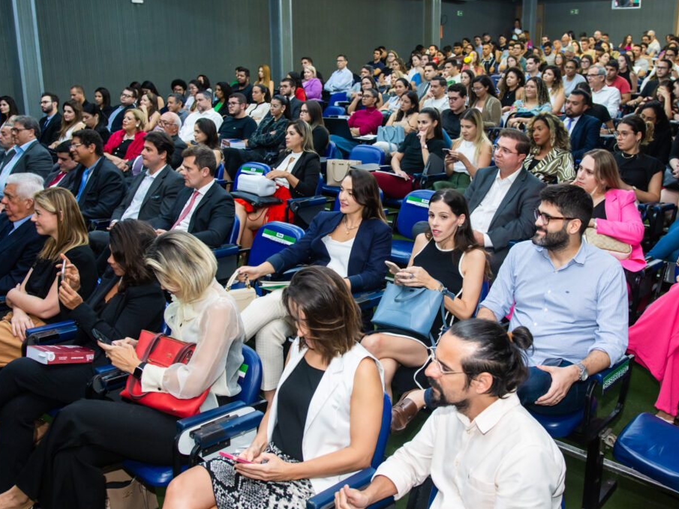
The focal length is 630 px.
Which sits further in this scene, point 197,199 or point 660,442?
point 197,199

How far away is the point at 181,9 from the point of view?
11.8m

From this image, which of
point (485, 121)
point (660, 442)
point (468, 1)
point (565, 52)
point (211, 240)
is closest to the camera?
point (660, 442)

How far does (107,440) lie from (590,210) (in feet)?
6.66

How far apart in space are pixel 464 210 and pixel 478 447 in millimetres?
1520

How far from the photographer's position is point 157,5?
11505 mm

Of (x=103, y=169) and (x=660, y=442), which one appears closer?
(x=660, y=442)

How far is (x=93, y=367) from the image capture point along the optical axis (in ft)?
8.94

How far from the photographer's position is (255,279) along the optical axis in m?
3.51

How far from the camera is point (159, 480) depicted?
7.12ft

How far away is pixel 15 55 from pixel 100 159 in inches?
229

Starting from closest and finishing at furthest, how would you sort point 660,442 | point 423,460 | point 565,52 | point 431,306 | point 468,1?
point 423,460 → point 660,442 → point 431,306 → point 565,52 → point 468,1

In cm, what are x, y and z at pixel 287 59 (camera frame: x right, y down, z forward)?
(-100, -376, 1207)

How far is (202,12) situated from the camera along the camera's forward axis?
1216 centimetres

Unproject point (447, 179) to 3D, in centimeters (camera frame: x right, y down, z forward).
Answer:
(90, -63, 522)

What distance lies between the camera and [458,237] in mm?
2966

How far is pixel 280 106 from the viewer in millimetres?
6456

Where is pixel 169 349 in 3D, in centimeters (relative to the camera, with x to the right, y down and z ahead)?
(-63, 35, 232)

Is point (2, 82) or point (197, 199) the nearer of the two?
point (197, 199)

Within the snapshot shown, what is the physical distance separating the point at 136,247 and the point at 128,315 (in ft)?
0.98

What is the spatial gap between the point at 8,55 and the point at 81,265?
8.34 metres

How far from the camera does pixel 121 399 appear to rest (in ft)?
8.21

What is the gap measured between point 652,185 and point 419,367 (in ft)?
8.68
